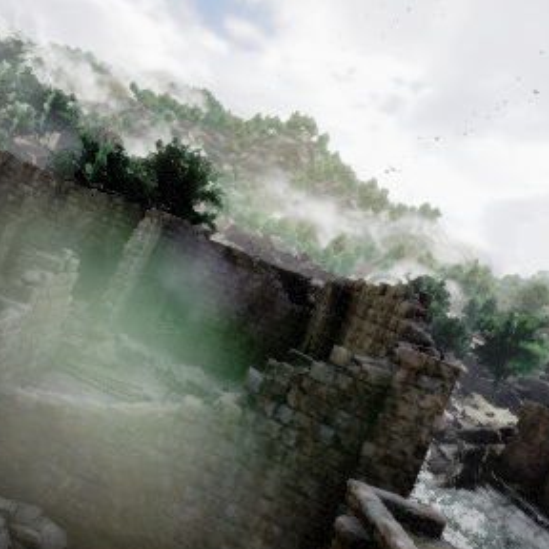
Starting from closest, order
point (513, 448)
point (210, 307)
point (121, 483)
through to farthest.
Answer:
1. point (121, 483)
2. point (210, 307)
3. point (513, 448)

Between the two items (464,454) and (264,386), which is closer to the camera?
(264,386)

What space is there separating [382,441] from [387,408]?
715 mm

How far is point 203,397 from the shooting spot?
24785 mm

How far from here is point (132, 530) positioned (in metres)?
13.8

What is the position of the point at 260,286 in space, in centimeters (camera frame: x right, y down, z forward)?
(-87, 64, 3360)

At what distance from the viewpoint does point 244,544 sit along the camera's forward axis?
1400cm

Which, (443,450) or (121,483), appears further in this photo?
(443,450)

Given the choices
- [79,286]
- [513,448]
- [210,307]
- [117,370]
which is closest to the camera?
[117,370]

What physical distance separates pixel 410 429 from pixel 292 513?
3245 millimetres

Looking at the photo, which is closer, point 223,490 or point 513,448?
point 223,490

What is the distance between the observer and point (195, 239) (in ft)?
110

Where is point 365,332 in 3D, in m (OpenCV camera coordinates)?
(2.68, 1.73, 18.83)

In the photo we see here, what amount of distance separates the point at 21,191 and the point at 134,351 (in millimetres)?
13254

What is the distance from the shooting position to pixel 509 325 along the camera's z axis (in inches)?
3207

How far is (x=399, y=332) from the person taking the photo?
15531 millimetres

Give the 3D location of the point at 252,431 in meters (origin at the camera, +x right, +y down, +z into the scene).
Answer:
(-0.54, 3.53, 13.99)

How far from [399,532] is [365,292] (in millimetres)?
13077

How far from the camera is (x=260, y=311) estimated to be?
3361 cm

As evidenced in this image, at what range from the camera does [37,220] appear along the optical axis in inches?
1295

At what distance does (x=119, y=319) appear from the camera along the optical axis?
31.0 m

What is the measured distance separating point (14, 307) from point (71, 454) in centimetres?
370

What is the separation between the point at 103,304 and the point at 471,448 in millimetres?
38519
